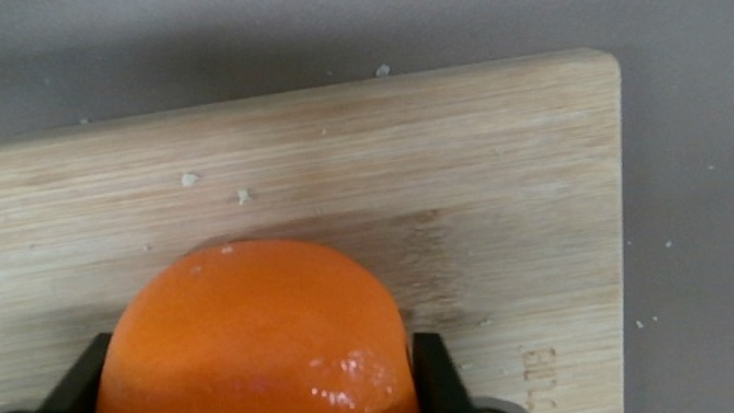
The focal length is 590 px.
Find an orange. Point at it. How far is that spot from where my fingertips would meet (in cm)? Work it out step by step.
Where the fingertips would meet: pixel (269, 354), depth ≈ 16.4 cm
Orange: pixel (256, 367), depth ≈ 11.5 cm
Ahead = object depth − fingertip depth = 11.5 − 16.4 = -4.9 cm
Right of the fingertips ≈ 0.1 cm
Down from the fingertips ≈ -1.6 cm
Straight-line distance = √(ahead² + right² + down²) = √((-4.9)² + 0.1² + (-1.6)²) = 5.2 cm
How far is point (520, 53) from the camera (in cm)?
16.1
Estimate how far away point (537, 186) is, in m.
0.155
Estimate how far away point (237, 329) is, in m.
0.119
